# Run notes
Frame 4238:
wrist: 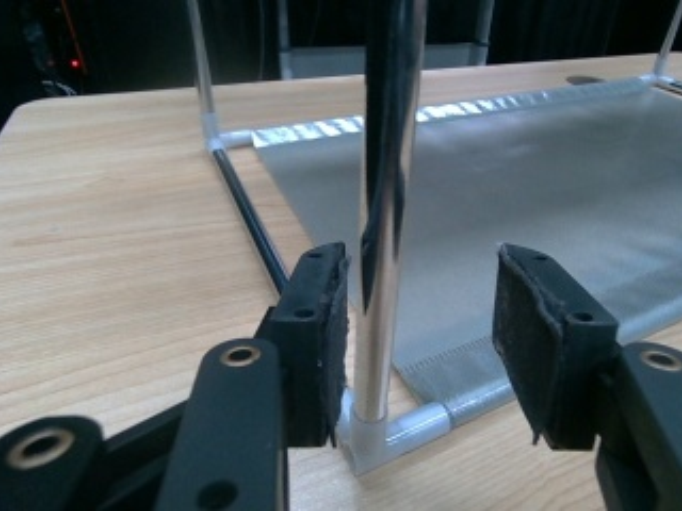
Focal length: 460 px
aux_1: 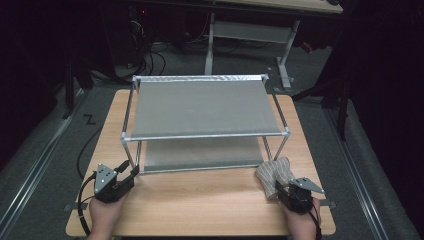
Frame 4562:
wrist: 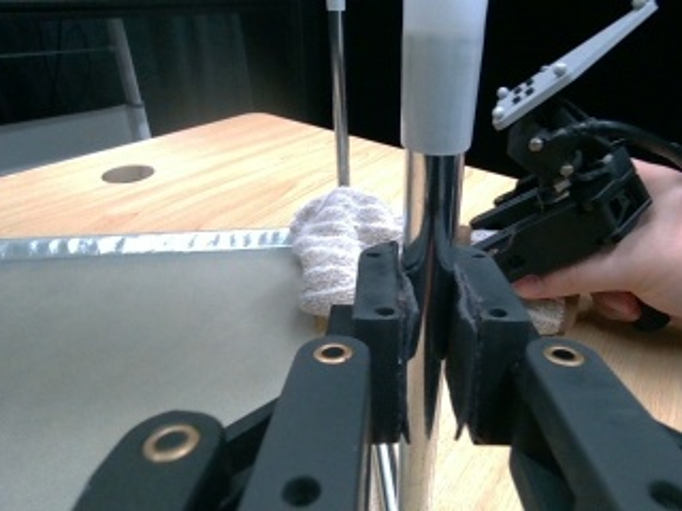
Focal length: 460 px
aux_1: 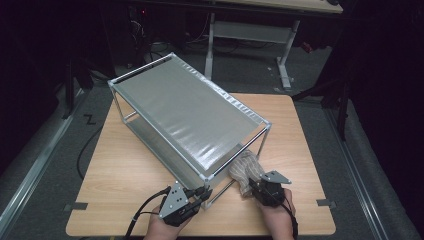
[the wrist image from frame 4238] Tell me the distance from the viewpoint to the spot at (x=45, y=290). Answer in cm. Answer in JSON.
{"result_cm": 22.3}

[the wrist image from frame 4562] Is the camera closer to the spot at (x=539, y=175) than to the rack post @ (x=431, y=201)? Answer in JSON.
{"result": false}

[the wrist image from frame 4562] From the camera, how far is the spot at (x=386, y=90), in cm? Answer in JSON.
{"result_cm": 135.5}

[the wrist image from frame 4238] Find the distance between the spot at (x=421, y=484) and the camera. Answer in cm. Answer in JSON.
{"result_cm": 14.5}

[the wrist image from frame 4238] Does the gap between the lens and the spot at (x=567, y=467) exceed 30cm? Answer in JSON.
{"result": false}

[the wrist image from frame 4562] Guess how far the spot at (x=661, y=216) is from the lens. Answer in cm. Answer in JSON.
{"result_cm": 22.5}

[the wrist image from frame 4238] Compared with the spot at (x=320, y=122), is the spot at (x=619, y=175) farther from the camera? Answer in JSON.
{"result": false}

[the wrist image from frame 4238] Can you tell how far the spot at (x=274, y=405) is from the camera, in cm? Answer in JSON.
{"result_cm": 6.1}

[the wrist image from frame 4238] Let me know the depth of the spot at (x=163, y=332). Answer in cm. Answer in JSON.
{"result_cm": 19.9}

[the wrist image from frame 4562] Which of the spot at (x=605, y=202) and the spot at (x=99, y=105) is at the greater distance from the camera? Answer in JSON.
{"result": "spot at (x=99, y=105)"}

